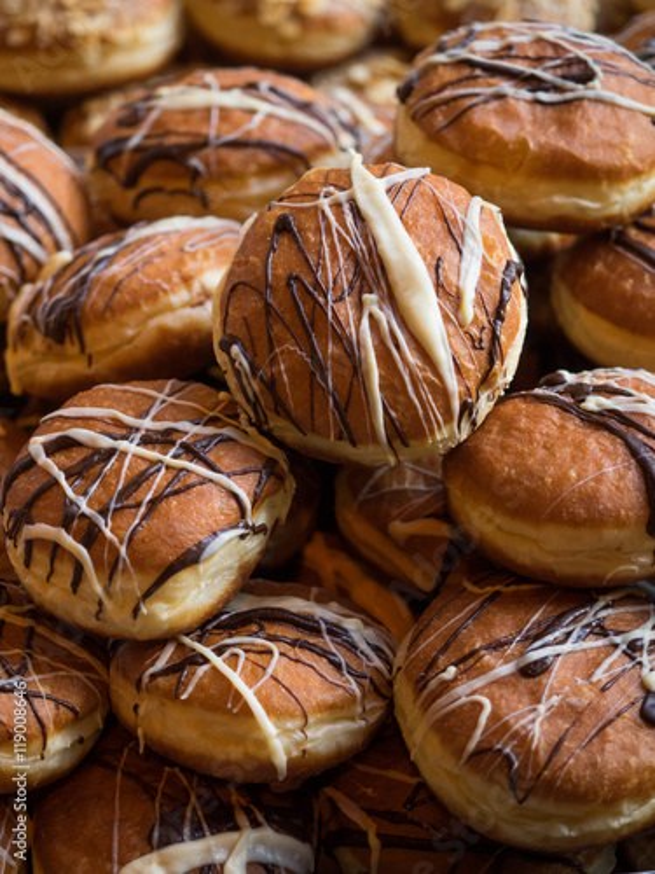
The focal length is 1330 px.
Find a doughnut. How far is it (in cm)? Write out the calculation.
Location: (372, 315)
Edges: (236, 392), (505, 238)
Size in pixels = √((505 − 236)² + (392 − 238)²) = 310 px
Physical size ≈ 8.7 cm
Distance from the camera = focal length × physical size / size in pixels = 1330 × 8.7 / 310 = 37.3 cm
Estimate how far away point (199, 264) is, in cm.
43.3
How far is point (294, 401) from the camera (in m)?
0.37
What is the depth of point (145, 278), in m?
0.43
